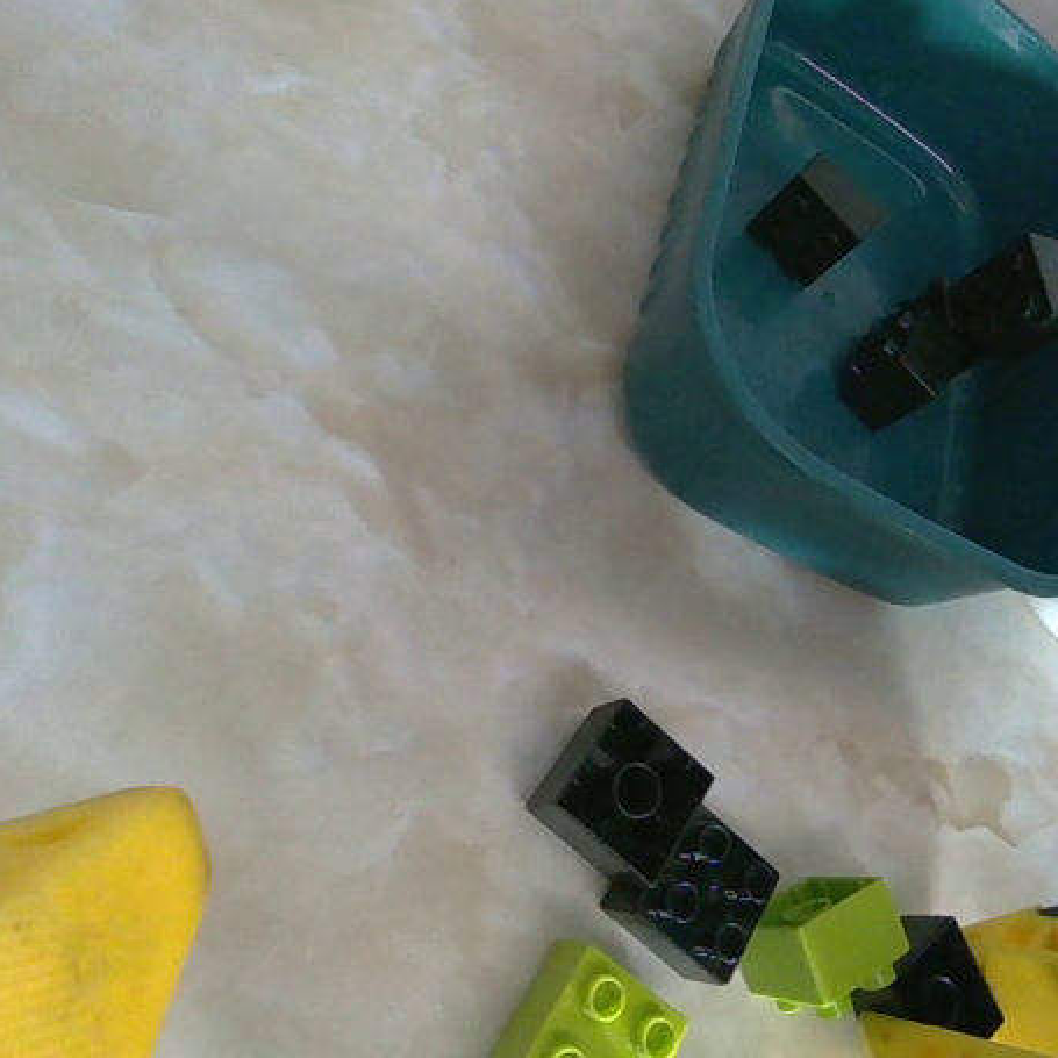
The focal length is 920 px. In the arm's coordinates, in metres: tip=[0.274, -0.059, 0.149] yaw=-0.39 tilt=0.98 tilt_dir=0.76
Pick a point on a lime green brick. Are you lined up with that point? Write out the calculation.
Lime green brick: at (587, 1010)
Where the gripper would land if lowered vertically: (338, 872)
Gap right in the image ~ 0.052 m
Gap up in the image ~ -0.027 m
Image right, in the arm's axes = (cos(yaw), sin(yaw)) = (cos(-0.39), sin(-0.39)) = (0.925, -0.380)
Image up, in the arm's axes = (-sin(yaw), cos(yaw)) = (0.380, 0.925)
Move = gap right * image right + gap up * image up = 0.052 * (0.925, -0.380) + (-0.027) * (0.380, 0.925) = (0.038, -0.045) m
New position = tip + move = (0.274, -0.059) + (0.038, -0.045) = (0.312, -0.104) m
Length of the move = sqrt(0.038**2 + (-0.045)**2) = 0.059 m
Lined up (within 0.02 m)? 0.059 >= 0.02, so no
